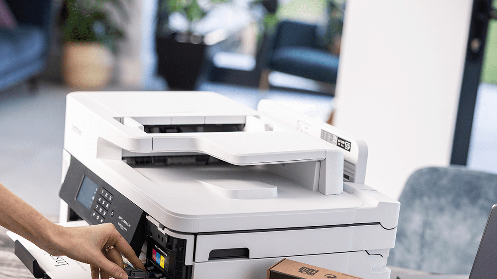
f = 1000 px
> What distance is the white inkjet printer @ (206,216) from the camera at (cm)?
111.3 centimetres.
